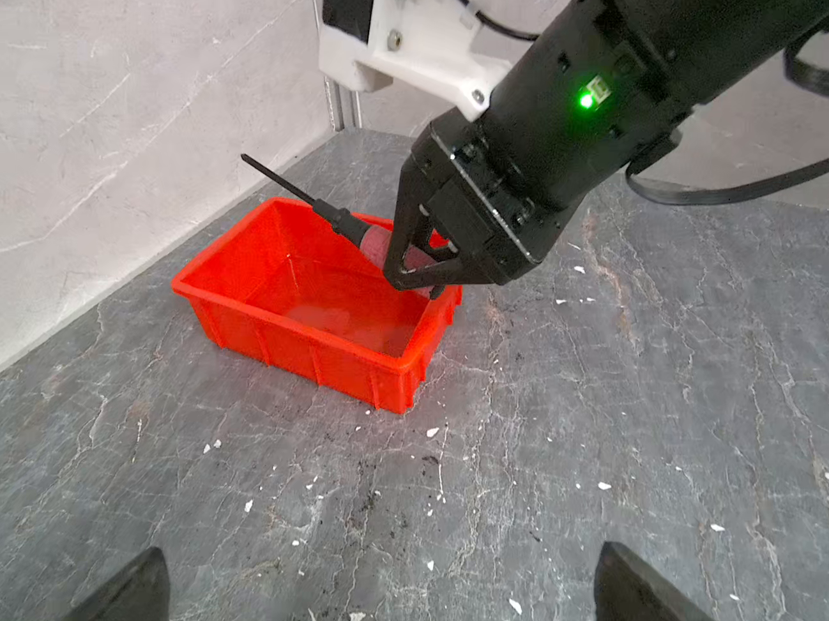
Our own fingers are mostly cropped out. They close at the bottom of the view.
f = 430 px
How far laterally do the gripper fingers have to travel to be aligned with the screwdriver? -> Left by 0.2 inches
Based on the wrist camera, what up or down move of the end effector aligns it with the screwdriver? -> Up by 1.1 inches
How far forward, along the gripper's axis, is the screwdriver from the tips of the jaws? -> 6.8 inches
